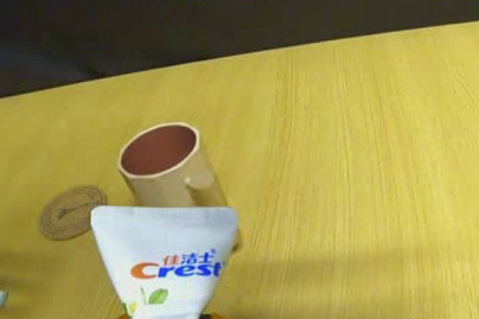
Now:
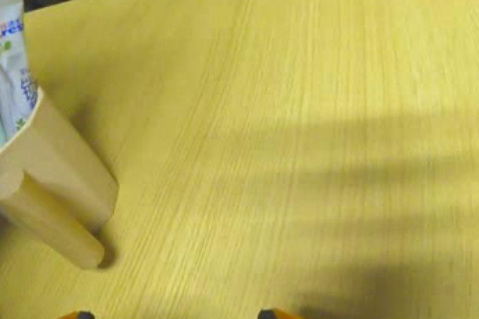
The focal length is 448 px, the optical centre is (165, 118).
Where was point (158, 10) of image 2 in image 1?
[219, 82]
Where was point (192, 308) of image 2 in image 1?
[307, 260]
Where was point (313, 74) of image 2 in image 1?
[351, 122]
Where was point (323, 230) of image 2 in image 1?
[378, 207]
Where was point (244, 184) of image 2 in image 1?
[321, 188]
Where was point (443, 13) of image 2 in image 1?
[432, 80]
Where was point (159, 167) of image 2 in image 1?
[256, 184]
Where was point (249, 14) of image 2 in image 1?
[296, 85]
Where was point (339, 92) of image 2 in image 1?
[370, 132]
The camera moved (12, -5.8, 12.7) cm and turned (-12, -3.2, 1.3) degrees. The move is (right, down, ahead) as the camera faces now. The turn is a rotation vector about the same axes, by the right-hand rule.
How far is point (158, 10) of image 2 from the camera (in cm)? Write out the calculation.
Same point in image 1: (219, 82)
Lens distortion: too large to triangulate
Estimated depth ≈ 49.5 cm
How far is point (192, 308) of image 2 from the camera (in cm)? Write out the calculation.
Same point in image 1: (307, 260)
Lens distortion: too large to triangulate
Estimated depth ≈ 21.7 cm
